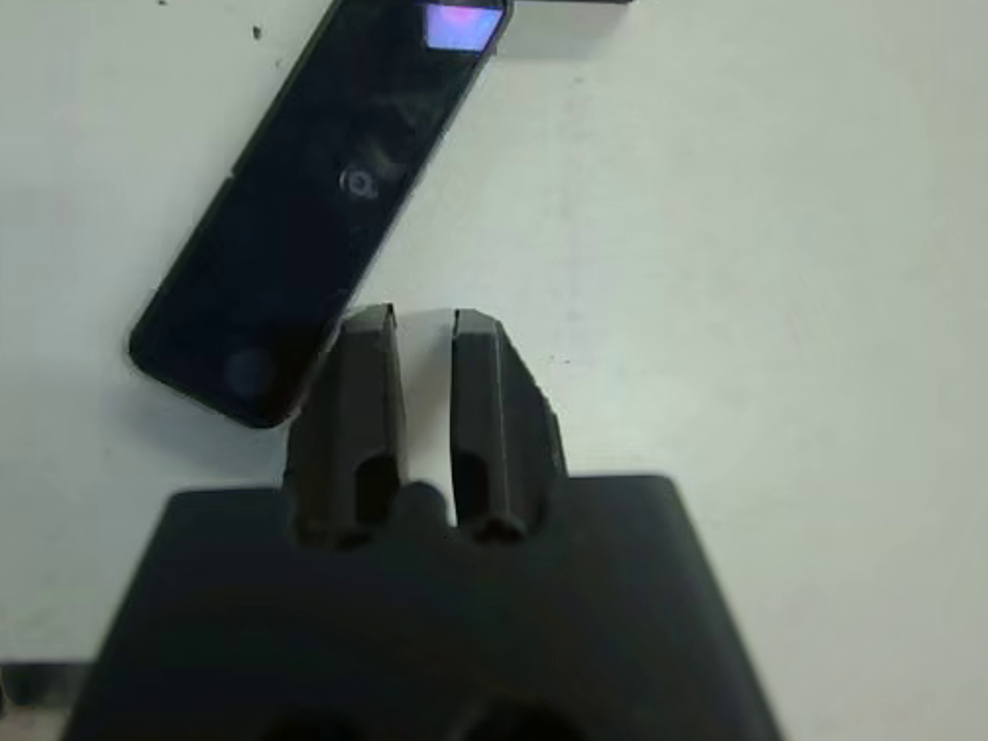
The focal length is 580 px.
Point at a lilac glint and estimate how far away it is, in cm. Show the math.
Position in the image: (462, 26)
Edge pixels: (422, 26), (493, 30)
Size in pixels = √((493 - 422)² + (30 - 26)²) = 71 px
Real size ≈ 1.3 cm
Distance = focal length × real size / size in pixels = 580 × 1.3 / 71 = 10.6 cm
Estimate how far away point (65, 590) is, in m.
0.10
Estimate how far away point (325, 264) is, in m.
0.10
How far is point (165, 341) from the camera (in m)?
0.10
